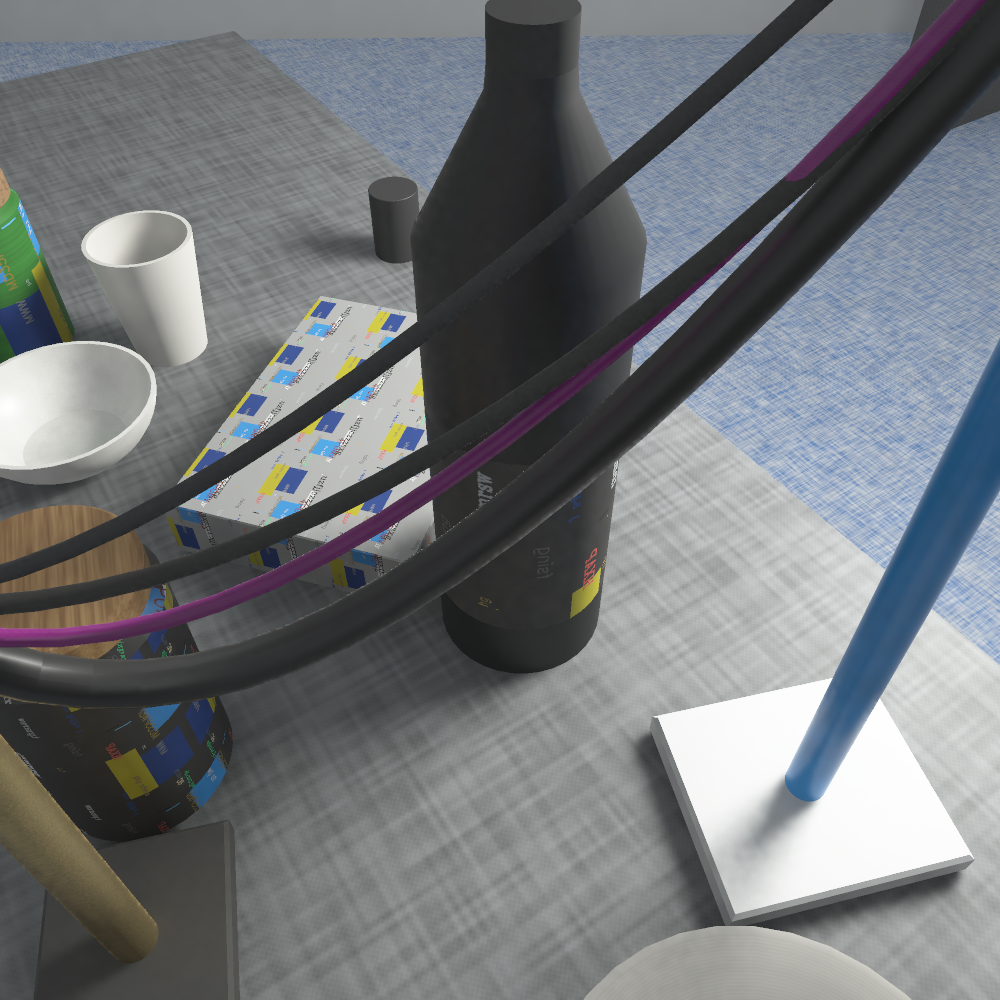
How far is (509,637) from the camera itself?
45.5 centimetres

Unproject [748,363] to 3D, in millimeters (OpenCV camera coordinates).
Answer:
(530, -291, 1934)

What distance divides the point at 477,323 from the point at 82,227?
610 millimetres

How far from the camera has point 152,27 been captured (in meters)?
3.14

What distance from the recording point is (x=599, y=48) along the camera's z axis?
310.5cm

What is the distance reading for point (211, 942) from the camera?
374 millimetres

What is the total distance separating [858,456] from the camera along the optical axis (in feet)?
5.71

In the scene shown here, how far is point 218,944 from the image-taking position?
373 millimetres

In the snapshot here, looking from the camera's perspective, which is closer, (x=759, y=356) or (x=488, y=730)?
(x=488, y=730)

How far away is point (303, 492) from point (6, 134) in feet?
2.16

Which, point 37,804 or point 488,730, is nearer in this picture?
point 37,804

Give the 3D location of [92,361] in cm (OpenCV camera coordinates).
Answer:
(-27.5, -9.4, 61.3)

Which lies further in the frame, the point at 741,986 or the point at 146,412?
the point at 146,412

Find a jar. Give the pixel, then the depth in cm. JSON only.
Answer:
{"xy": [110, 749], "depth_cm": 35.8}

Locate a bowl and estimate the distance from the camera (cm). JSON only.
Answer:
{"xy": [72, 410], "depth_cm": 61.5}

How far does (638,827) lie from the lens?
0.42m

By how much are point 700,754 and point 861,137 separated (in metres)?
0.32

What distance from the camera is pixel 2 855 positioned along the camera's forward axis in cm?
41.4

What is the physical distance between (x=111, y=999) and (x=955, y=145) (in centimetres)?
295.0
